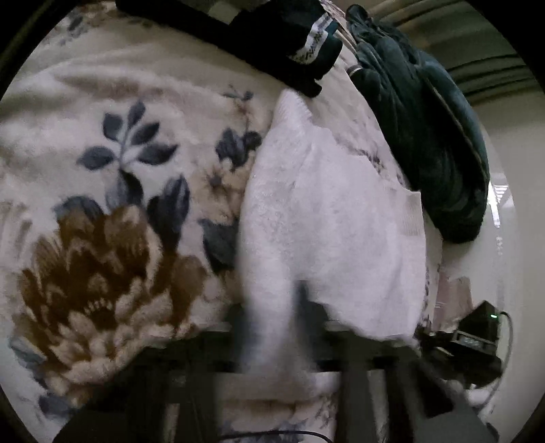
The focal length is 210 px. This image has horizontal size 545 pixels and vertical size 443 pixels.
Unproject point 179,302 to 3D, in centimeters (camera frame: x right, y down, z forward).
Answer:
(-6.0, 4.5, 11.2)

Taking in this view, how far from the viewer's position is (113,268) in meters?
0.092

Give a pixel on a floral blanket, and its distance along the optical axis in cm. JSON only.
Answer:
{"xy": [102, 177], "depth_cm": 9.3}

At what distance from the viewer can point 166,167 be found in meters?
0.122

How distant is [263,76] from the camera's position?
0.190 m

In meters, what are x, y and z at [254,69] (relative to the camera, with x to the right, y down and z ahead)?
(-0.024, -0.183, 0.182)

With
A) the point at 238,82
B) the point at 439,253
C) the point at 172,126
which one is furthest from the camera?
the point at 439,253

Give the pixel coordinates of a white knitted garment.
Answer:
(326, 218)

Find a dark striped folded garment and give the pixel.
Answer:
[290,37]

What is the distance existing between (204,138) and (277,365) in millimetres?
172

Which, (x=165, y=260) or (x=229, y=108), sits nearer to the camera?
(x=165, y=260)

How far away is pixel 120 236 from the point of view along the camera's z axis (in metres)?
0.099

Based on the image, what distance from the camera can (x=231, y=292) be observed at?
13.5 centimetres

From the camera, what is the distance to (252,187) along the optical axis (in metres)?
0.144

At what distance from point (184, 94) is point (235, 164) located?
7.8 centimetres

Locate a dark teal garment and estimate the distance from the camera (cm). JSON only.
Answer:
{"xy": [435, 136], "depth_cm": 33.9}

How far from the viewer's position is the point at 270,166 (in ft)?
0.507

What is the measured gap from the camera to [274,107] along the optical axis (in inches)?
7.58

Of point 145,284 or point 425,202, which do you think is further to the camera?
point 425,202

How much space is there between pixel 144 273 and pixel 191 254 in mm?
34

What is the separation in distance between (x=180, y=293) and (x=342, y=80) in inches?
17.32
